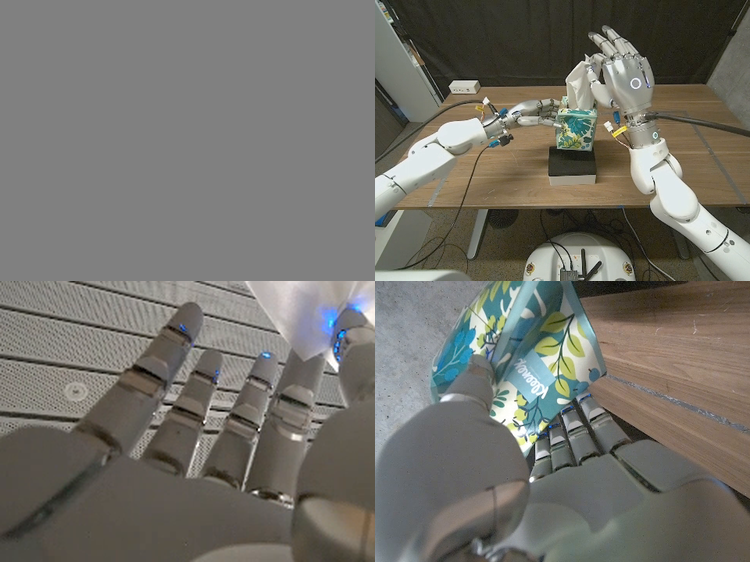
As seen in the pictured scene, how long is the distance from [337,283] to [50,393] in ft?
4.292

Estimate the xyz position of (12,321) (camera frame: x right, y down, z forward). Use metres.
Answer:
(-0.608, -0.344, 1.401)

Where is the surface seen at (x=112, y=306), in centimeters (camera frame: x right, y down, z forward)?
(-30.0, -46.3, 155.0)

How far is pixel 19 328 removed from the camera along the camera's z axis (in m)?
1.393

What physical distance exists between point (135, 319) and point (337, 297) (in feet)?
4.970

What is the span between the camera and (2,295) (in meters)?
1.436

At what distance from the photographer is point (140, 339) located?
151.5cm

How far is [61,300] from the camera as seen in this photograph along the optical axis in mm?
1496

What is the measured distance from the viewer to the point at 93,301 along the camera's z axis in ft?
5.035

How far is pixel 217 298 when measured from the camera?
5.737 feet

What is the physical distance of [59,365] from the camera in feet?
4.503

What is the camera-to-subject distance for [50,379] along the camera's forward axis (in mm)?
1341

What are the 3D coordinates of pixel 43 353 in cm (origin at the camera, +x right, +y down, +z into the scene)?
(-49.7, -23.5, 137.6)

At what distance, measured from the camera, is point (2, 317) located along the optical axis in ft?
4.583
